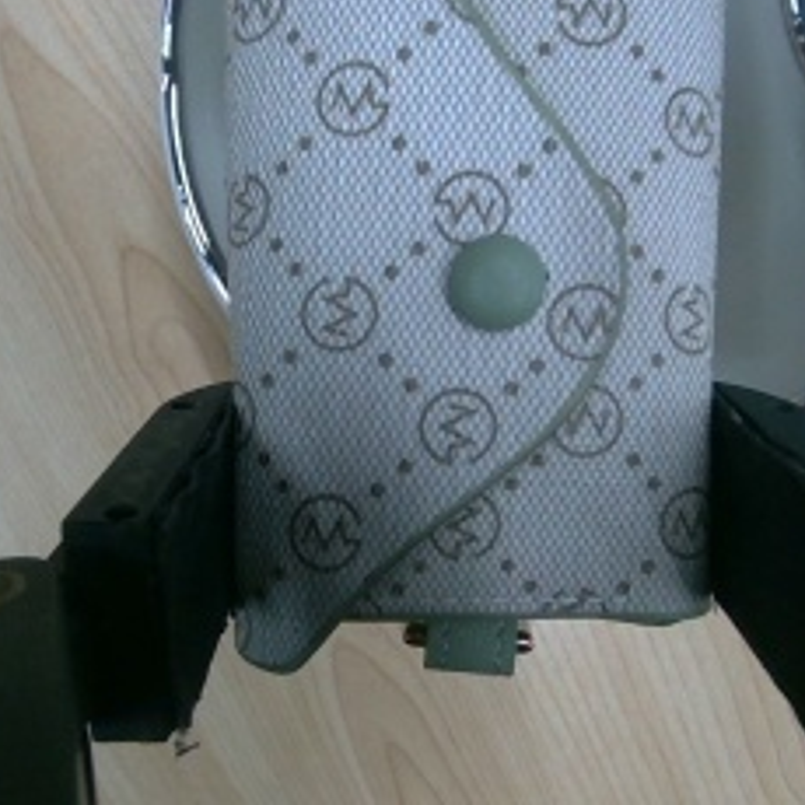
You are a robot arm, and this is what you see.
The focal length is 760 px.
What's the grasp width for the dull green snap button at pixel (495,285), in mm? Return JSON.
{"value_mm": 11}
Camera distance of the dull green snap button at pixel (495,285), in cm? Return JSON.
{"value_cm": 8}
